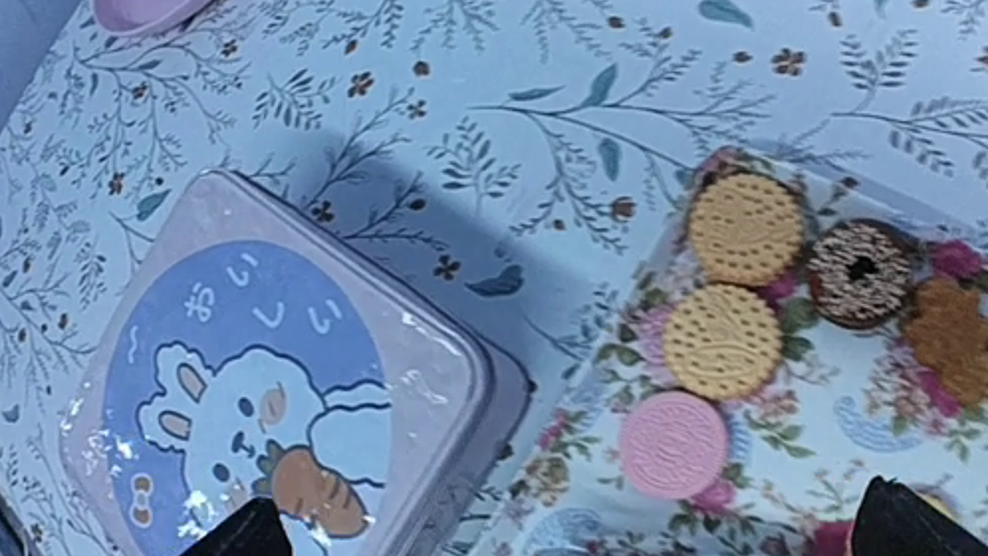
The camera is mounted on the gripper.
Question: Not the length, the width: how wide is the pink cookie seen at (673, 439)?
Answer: ~4.3 centimetres

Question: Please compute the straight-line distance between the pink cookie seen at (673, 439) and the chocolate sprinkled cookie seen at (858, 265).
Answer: ~10.1 centimetres

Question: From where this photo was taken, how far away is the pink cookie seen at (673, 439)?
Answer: ~25.4 centimetres

